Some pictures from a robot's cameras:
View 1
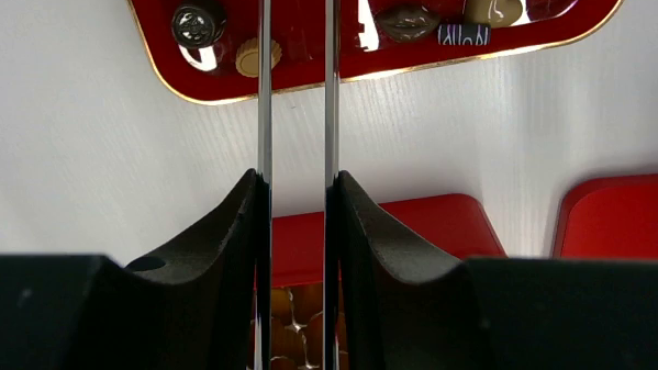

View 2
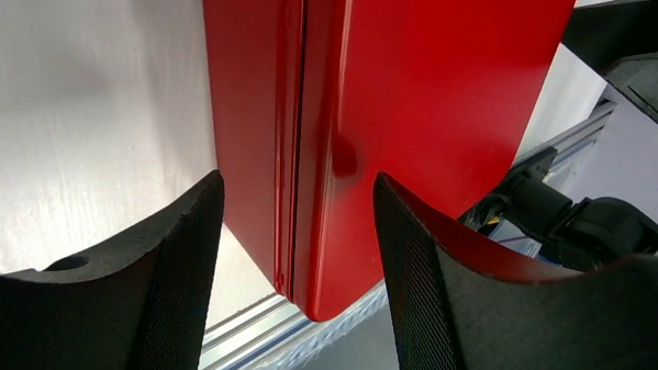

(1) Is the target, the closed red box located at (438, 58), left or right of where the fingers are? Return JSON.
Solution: {"estimate": "right"}
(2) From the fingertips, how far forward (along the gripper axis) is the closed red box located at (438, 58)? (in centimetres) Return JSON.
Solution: {"estimate_cm": 3.3}
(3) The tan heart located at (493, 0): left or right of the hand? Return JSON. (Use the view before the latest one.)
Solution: {"estimate": "right"}
